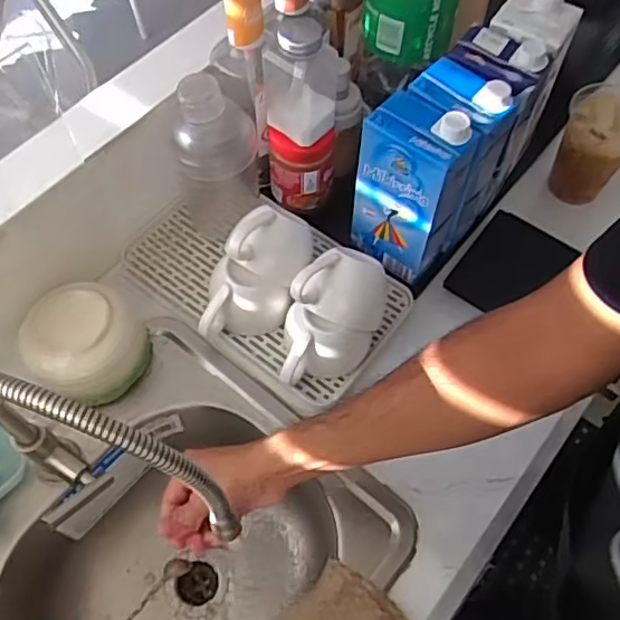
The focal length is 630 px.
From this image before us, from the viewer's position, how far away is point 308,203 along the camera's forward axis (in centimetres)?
73.2

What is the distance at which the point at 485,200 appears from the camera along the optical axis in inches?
28.54

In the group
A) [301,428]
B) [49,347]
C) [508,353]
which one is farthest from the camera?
[49,347]

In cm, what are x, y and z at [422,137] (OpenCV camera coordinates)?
(10.1, -15.3, 56.4)

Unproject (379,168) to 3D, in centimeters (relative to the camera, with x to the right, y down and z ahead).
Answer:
(6.7, -13.7, 61.3)

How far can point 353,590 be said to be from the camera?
0.558 meters

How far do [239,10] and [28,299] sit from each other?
36.6cm

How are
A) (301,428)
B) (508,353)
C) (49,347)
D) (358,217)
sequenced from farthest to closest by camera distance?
1. (358,217)
2. (49,347)
3. (301,428)
4. (508,353)

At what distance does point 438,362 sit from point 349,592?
239 mm

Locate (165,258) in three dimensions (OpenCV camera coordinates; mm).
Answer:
(-166, -59, 732)

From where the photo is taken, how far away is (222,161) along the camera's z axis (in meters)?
0.625

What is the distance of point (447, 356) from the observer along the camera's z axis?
0.463 meters

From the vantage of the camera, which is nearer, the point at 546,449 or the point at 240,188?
the point at 546,449

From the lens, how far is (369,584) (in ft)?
1.853

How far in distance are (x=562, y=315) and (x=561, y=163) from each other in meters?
0.389

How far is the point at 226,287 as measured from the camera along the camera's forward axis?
643 mm

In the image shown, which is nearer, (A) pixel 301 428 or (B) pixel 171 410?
(A) pixel 301 428

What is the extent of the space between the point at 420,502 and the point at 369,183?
0.319 m

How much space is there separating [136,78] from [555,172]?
19.14 inches

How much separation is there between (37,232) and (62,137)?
0.100m

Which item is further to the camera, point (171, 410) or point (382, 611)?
point (171, 410)

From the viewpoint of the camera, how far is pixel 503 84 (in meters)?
0.584

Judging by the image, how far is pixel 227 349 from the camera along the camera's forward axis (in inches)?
26.57
